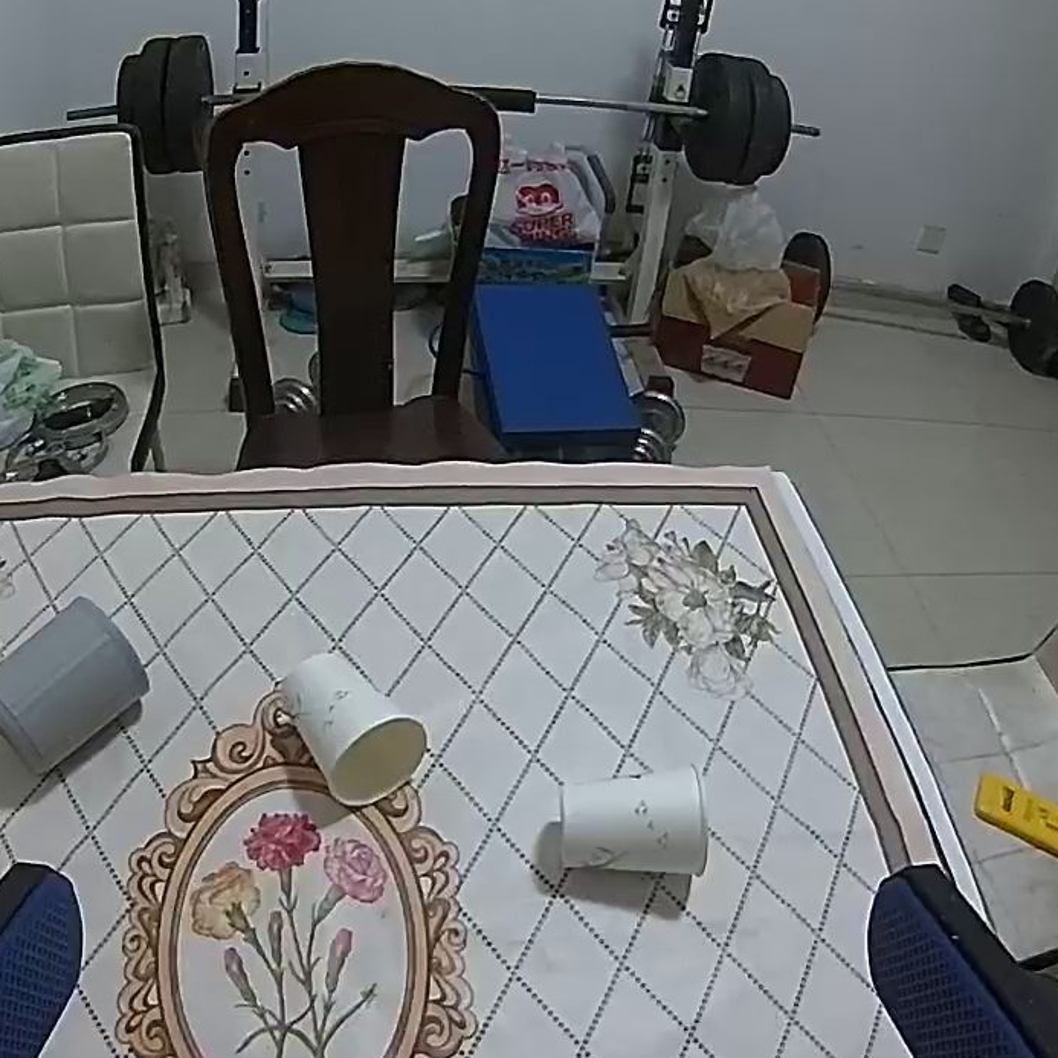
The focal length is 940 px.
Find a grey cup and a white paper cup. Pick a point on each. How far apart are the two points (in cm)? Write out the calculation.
Grey cup: pixel (70, 677), depth ≈ 57.8 cm
White paper cup: pixel (368, 747), depth ≈ 57.9 cm
Gap across the image ≈ 20.3 cm
Depth gap = 57.9 - 57.8 = 0.1 cm
Total distance = sqrt(gap across the image^2 + depth gap^2) = sqrt(20.3^2 + 0.1^2) = 20.3 cm
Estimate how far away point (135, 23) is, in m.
1.858
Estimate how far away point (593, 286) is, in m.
2.267
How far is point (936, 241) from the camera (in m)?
2.587
